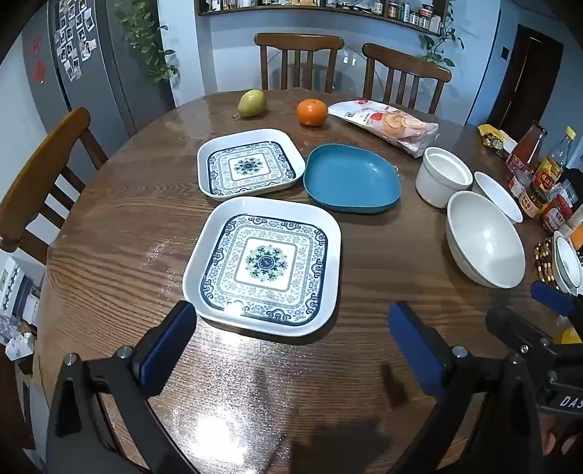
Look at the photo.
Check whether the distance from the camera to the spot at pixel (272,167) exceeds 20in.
no
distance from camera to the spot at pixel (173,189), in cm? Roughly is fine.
30cm
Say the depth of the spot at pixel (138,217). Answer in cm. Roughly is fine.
27cm
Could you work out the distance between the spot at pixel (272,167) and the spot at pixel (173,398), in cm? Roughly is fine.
31cm
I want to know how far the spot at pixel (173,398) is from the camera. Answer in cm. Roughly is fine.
15cm
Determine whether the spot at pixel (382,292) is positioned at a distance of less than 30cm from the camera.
yes
